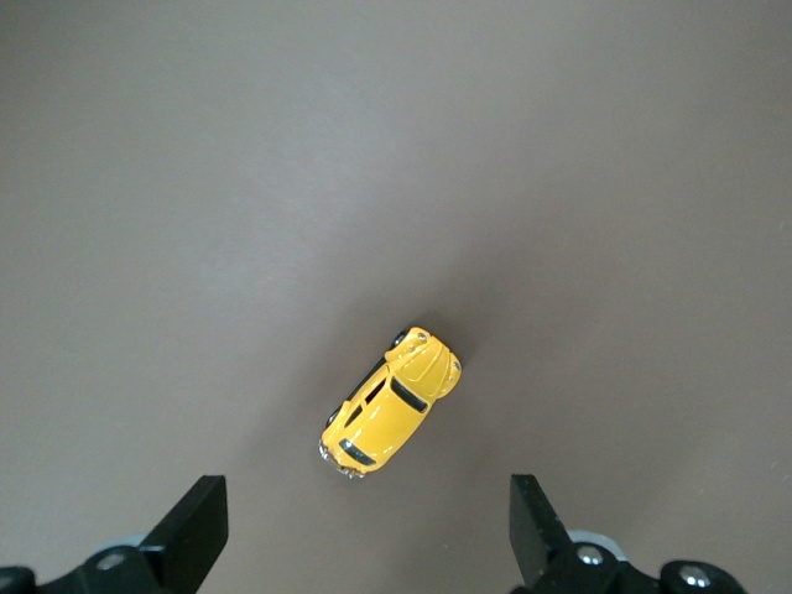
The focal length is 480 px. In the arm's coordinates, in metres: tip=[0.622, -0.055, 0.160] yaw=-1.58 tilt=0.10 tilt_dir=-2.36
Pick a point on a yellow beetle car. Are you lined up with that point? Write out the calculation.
Yellow beetle car: pixel (390, 401)
Where the gripper would land: (367, 356)
Error right in the picture: about 0.013 m
Error up in the picture: about -0.019 m
Picture right, in the arm's axes = (cos(yaw), sin(yaw)) = (cos(-1.58), sin(-1.58)) = (-0.009, -1.000)
Picture up, in the arm's axes = (-sin(yaw), cos(yaw)) = (1.000, -0.009)
Move = error right * picture right + error up * picture up = 0.013 * (-0.009, -1.000) + (-0.019) * (1.000, -0.009) = (-0.019, -0.013) m
Target = tip + move = (0.622, -0.055) + (-0.019, -0.013) = (0.603, -0.068) m
Distance to move = sqrt((-0.019)^2 + (-0.013)^2) = 0.023 m
Lined up (within 0.02 m)? 0.023 >= 0.02, so no
